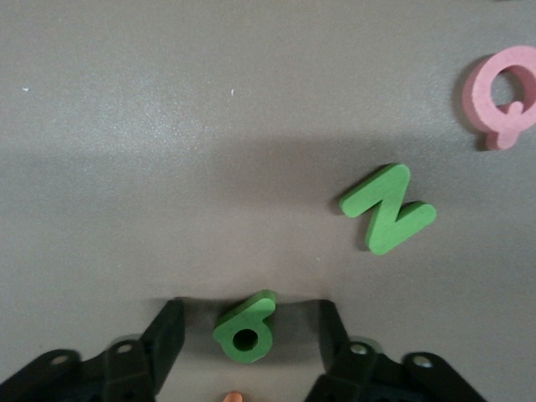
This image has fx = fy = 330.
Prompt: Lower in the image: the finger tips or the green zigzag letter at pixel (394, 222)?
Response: the finger tips

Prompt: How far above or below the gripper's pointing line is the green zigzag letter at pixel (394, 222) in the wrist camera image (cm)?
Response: 5.7 up

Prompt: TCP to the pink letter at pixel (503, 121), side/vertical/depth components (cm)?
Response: 10.3 to the right, 9.8 up, 2.7 back

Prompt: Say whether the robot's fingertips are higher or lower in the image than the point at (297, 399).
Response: higher

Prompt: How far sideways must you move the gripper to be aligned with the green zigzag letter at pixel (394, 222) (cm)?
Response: 6.2 to the right

